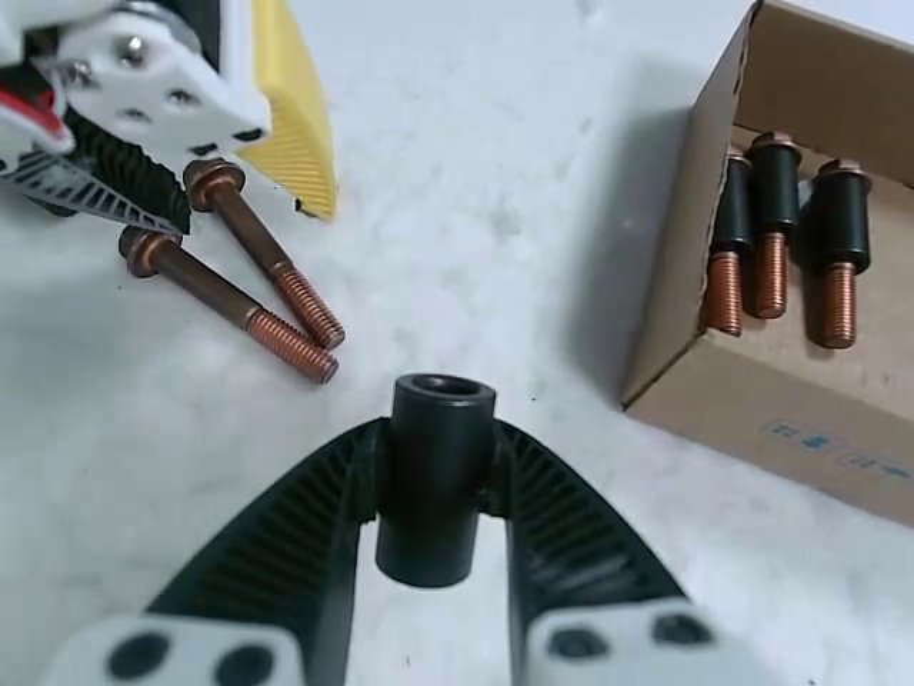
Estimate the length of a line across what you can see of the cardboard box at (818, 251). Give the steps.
Physical span ≈ 13.7 cm
Edge pixels: (765, 468), (872, 35)
Span in pixels = sqrt((872 - 765)^2 + (468 - 35)^2) = 446 px
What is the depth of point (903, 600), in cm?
16.9
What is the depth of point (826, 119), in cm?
22.2
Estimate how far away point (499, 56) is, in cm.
25.7
